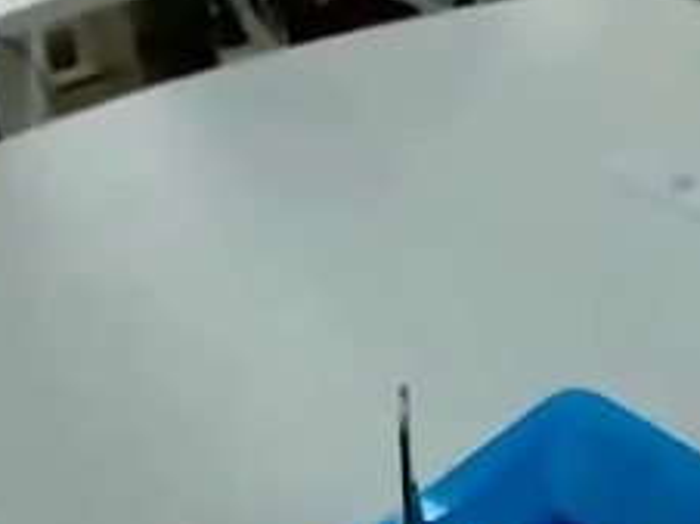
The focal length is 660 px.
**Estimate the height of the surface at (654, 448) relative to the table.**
Roughly 50 mm.

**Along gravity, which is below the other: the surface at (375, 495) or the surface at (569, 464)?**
The surface at (375, 495).

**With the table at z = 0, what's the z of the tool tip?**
Roughly 65 mm.

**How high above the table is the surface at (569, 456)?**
Roughly 37 mm.

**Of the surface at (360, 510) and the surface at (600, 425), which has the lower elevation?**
The surface at (360, 510).

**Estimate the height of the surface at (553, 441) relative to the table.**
Roughly 44 mm.

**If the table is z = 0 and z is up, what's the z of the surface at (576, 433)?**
Roughly 46 mm.

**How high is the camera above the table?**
Roughly 182 mm.

